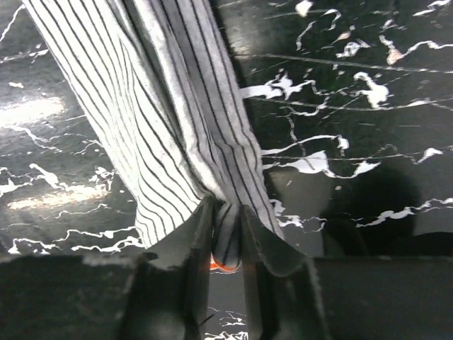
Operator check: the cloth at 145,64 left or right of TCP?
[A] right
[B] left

[B] left

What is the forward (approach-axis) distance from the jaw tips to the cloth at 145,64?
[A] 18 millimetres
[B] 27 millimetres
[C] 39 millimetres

[C] 39 millimetres

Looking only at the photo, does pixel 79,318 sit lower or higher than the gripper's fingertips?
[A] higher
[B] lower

[B] lower

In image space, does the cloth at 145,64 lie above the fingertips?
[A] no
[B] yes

[B] yes

